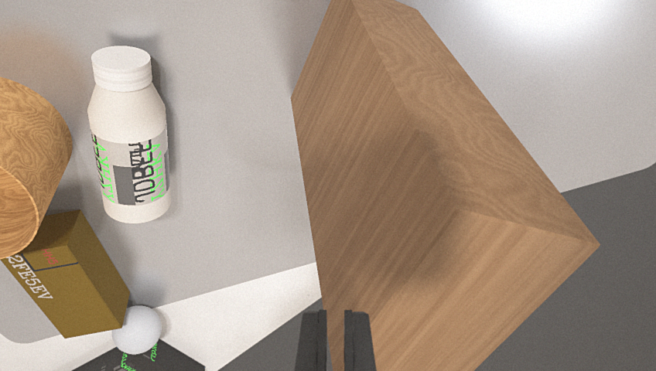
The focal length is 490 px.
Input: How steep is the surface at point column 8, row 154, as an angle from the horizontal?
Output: 90°.
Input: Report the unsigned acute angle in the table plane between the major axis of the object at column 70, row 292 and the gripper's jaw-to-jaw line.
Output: 84°.
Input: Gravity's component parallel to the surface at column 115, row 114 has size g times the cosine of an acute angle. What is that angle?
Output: 67°.
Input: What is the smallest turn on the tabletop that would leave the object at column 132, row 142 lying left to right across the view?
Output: 81°.
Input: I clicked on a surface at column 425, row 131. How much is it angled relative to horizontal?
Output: 90°.
